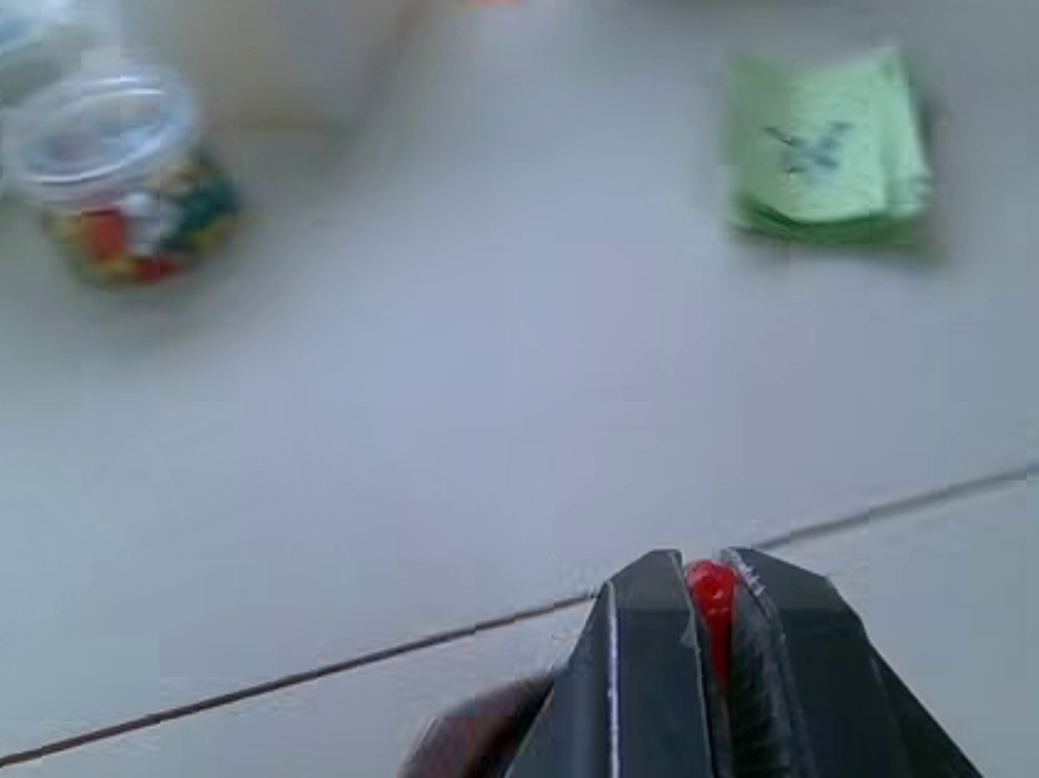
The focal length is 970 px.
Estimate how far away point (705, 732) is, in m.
0.066
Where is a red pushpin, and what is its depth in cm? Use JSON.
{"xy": [712, 589], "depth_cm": 8.8}
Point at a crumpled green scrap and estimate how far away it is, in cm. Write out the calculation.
Location: (833, 146)
Edge pixels: (722, 147), (929, 147)
Span in the image = 929 − 722 = 207 px
Actual span ≈ 6.0 cm
Depth = focal length × actual span / span in the image = 970 × 6.0 / 207 = 28.1 cm
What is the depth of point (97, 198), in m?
0.279
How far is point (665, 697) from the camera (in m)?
0.069
